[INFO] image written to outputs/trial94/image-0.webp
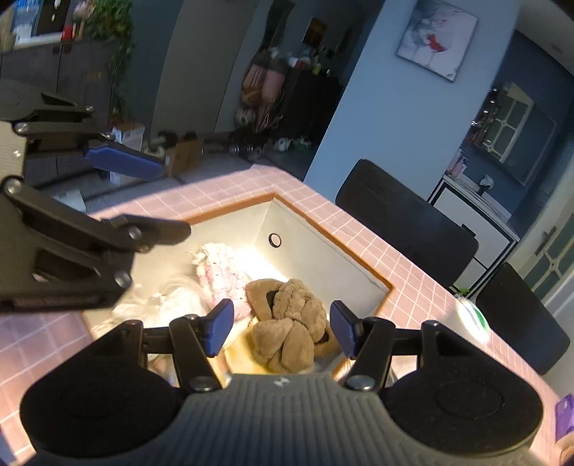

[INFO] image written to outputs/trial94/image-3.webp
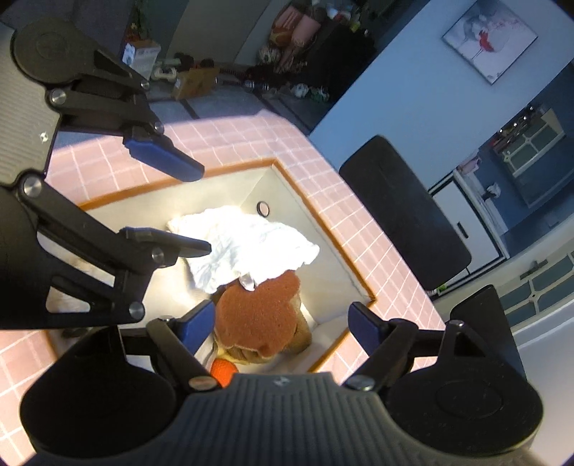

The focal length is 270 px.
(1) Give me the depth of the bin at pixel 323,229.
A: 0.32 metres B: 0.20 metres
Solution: A
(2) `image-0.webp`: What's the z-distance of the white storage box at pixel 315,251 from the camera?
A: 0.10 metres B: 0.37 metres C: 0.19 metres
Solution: B
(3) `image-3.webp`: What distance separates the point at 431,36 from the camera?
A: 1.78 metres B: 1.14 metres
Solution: B
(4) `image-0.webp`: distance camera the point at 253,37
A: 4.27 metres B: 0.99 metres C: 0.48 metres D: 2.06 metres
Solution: D
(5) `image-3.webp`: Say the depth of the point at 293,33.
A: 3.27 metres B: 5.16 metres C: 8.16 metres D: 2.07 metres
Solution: D
